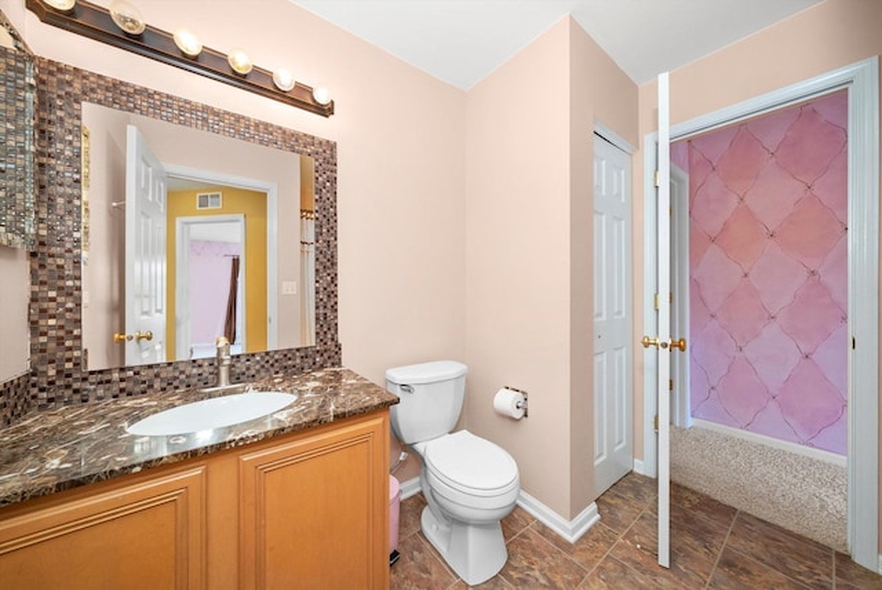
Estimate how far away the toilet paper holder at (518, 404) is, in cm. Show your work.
Edge pixels: (512, 387), (525, 417)
True size: about 18.0 cm
Size in pixels = sqrt((525 - 512)^2 + (417 - 387)^2) = 33 px
Focal length: about 320 px
Distance from the camera = focal length * true size / size in pixels = 320 * 18.0 / 33 = 174.5 cm
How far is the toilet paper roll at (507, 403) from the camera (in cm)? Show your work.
Edge pixels: (492, 403), (527, 403)
True size: about 18.7 cm
Size in pixels = 527 - 492 = 35 px
Distance from the camera = focal length * true size / size in pixels = 320 * 18.7 / 35 = 171.0 cm
